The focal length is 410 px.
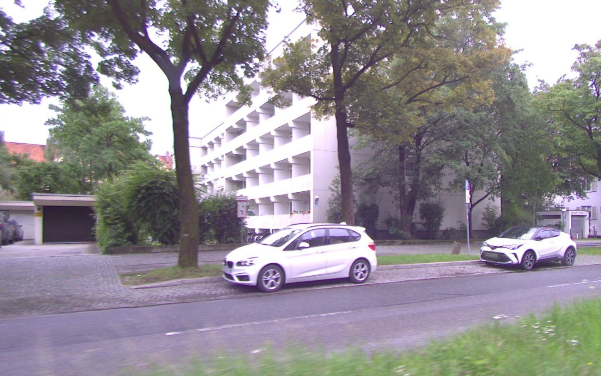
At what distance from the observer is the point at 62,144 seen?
5410 centimetres

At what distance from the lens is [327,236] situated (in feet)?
36.2

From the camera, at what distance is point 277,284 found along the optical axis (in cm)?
1006

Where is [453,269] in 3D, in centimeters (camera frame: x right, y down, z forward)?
(502, 257, 1304)

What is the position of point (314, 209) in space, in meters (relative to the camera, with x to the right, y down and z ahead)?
(0.93, 1.43, 27.64)

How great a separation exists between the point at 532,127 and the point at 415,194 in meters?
9.57

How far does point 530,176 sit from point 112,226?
2582 centimetres

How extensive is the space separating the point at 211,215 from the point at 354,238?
10507 millimetres

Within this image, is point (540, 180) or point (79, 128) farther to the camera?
point (79, 128)

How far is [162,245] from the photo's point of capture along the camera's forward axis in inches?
719

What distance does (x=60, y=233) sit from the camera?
1001 inches

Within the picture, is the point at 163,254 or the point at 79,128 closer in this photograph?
the point at 163,254

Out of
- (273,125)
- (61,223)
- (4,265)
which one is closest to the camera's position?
(4,265)

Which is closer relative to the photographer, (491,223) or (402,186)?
(402,186)

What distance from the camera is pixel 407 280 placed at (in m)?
10.7

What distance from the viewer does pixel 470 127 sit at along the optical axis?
73.5 feet

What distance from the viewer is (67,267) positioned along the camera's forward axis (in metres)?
12.5

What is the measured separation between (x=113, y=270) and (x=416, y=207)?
24.3 metres

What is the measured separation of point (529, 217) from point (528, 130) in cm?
1608

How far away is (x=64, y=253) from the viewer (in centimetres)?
1588

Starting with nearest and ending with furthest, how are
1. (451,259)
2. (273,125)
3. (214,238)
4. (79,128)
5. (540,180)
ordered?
(451,259), (214,238), (540,180), (273,125), (79,128)

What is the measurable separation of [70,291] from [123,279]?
1.52m

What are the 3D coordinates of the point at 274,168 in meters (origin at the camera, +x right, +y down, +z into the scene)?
(-2.07, -1.55, 34.23)
